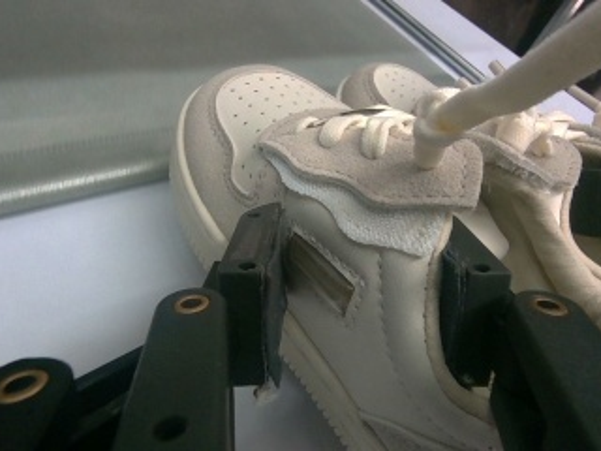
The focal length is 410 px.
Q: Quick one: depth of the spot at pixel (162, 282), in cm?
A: Roughly 15 cm from the viewpoint.
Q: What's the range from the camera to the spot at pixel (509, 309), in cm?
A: That's 7 cm.
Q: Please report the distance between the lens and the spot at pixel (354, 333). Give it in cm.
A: The camera is 9 cm from the spot at pixel (354, 333).
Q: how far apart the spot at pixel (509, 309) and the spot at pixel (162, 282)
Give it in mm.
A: They're about 115 mm apart.
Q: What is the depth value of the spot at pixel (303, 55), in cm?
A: Maybe 27 cm.
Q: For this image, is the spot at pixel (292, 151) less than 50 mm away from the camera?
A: no
